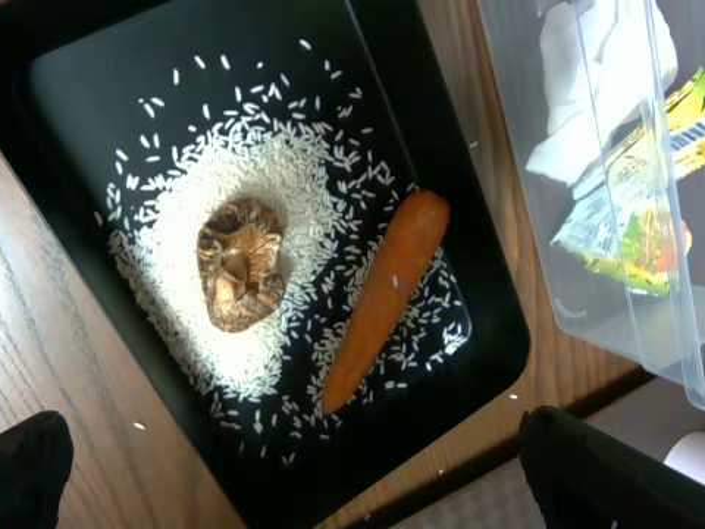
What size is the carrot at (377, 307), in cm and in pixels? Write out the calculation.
Actual span: about 13.6 cm
Opposite edges: (325, 413), (435, 194)
Span in the image = sqrt((435 - 325)^2 + (413 - 194)^2) = 245 px
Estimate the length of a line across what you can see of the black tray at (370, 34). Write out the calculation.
Actual span: about 19.6 cm
Opposite edges: (98, 299), (439, 77)
Span in the image = sqrt((439 - 98)^2 + (299 - 77)^2) = 407 px
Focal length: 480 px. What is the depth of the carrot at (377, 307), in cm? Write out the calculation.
Depth = focal length * actual span / span in the image = 480 * 13.6 / 245 = 26.6 cm
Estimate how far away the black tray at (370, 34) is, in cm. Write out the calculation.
Depth = focal length * actual span / span in the image = 480 * 19.6 / 407 = 23.1 cm
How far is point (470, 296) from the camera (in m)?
0.294
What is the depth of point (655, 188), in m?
0.217
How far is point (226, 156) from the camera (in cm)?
23.8
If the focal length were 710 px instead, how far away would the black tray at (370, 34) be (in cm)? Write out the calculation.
Depth = focal length * actual span / span in the image = 710 * 19.6 / 407 = 34.2 cm
